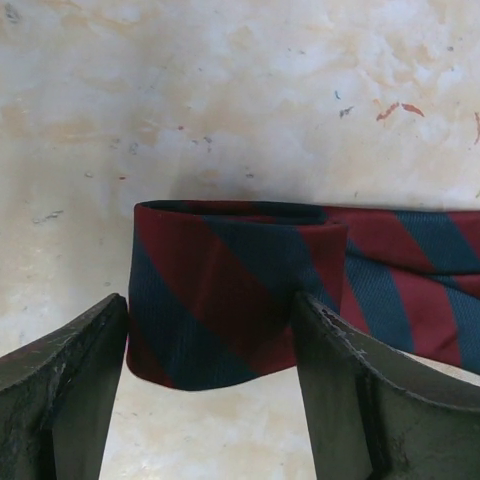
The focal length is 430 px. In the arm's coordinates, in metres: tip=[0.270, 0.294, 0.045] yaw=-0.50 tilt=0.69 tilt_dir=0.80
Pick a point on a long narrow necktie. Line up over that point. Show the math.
Long narrow necktie: pixel (462, 285)
Spot straight below the gripper: (208, 302)
Offset right in the picture ≈ 0.127 m
Offset up in the picture ≈ -0.009 m (measured parallel to the ground, though from here the point appears above the landing spot)
Picture right, in the arm's axes = (cos(yaw), sin(yaw)) = (cos(-0.50), sin(-0.50)) = (0.878, -0.479)
Picture up, in the arm's axes = (-sin(yaw), cos(yaw)) = (0.479, 0.878)
Move = offset right · picture right + offset up · picture up = 0.127 · (0.878, -0.479) + (-0.009) · (0.479, 0.878) = (0.107, -0.069) m
New position = tip + move = (0.270, 0.294) + (0.107, -0.069) = (0.377, 0.225) m
Length of the move = √(0.107² + (-0.069)²) = 0.127 m
Lined up to begin with (within 0.02 m)? 0.127 ≥ 0.02, so no
